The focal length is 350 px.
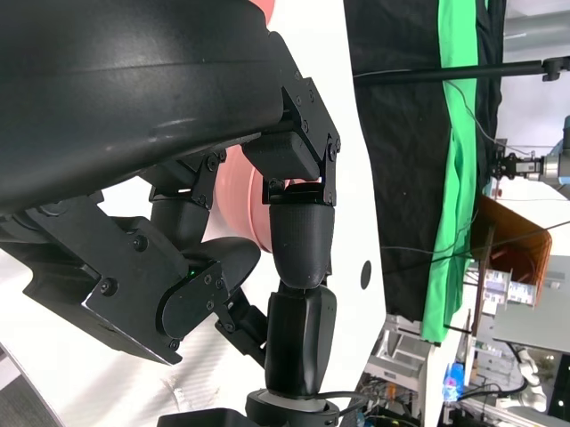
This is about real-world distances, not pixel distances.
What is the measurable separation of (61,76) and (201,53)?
0.027 meters

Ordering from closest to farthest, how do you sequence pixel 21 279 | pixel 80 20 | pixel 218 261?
pixel 80 20 → pixel 218 261 → pixel 21 279

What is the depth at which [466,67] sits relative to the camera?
0.728m

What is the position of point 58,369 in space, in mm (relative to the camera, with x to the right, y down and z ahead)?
(-141, 95, 213)

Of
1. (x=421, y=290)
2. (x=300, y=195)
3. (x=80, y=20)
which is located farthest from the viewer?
(x=421, y=290)

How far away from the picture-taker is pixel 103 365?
0.238 m

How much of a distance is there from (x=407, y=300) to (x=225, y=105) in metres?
1.002

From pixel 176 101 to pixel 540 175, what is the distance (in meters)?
1.287

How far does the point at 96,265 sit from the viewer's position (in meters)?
0.070

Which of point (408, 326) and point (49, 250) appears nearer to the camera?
point (49, 250)

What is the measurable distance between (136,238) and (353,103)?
1.694ft

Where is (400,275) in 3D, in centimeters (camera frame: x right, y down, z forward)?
(30.2, 16.9, 96.3)

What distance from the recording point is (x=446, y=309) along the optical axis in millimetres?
949

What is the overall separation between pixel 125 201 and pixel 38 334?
0.306 ft

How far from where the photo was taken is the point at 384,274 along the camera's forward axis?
0.989 m

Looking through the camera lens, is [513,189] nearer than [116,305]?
No

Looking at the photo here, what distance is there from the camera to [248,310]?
11.65 inches

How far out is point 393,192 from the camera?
2.918 ft

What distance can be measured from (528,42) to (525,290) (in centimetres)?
114.5

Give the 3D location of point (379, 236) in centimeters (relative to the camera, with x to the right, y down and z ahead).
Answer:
(24.3, 6.1, 95.2)

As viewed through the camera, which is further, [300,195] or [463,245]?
[463,245]

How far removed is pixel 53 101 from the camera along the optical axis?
0.050m

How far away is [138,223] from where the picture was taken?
3.18 inches
